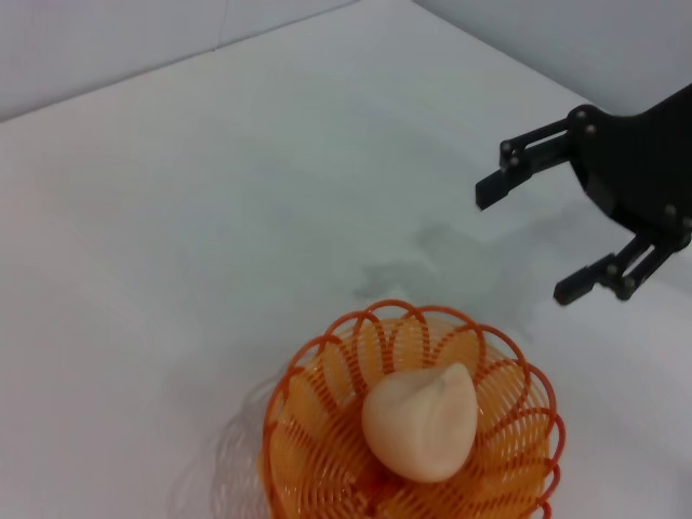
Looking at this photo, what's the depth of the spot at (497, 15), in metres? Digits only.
0.832
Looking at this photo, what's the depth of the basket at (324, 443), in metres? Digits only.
0.382
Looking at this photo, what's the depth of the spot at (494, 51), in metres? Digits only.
0.832
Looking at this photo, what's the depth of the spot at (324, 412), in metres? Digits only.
0.395
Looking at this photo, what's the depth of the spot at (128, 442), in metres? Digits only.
0.351
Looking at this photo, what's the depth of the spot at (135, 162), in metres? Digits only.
0.506
